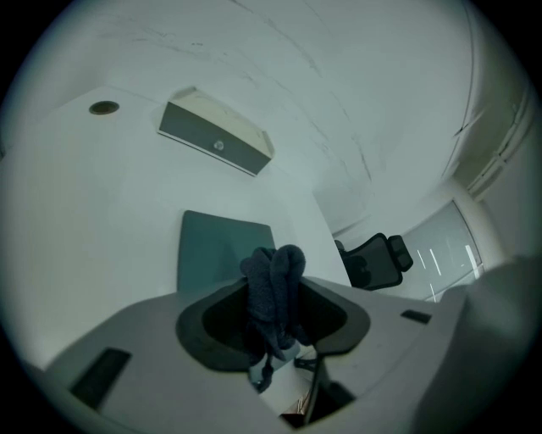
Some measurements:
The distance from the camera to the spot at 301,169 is 463 mm.
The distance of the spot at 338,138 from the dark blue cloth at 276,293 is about 480 mm.
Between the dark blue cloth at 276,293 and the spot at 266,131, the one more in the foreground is the dark blue cloth at 276,293.
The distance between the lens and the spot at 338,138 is 363 mm.
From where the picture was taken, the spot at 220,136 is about 195 mm away.
